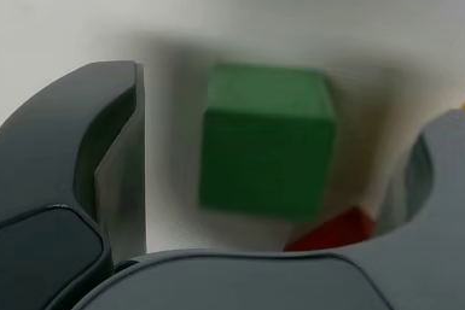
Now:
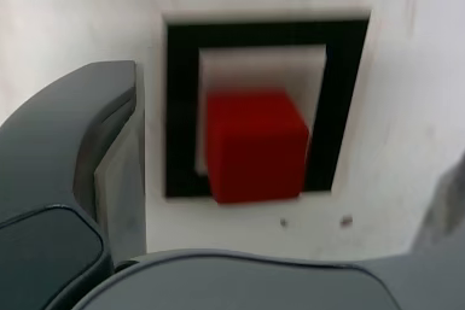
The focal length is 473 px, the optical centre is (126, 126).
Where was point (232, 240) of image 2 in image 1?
out of view
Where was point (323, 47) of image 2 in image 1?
out of view
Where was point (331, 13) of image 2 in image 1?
out of view
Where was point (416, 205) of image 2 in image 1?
out of view
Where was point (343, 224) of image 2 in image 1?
out of view
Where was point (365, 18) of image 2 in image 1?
out of view
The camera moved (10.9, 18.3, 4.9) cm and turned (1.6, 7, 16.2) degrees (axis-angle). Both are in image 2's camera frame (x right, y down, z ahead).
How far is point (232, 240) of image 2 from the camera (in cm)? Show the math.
Match in image 1: out of view, so can't triangulate
Estimated depth ≈ 28.7 cm
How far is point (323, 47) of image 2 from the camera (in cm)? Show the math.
Match in image 1: out of view, so can't triangulate
Estimated depth ≈ 22.6 cm
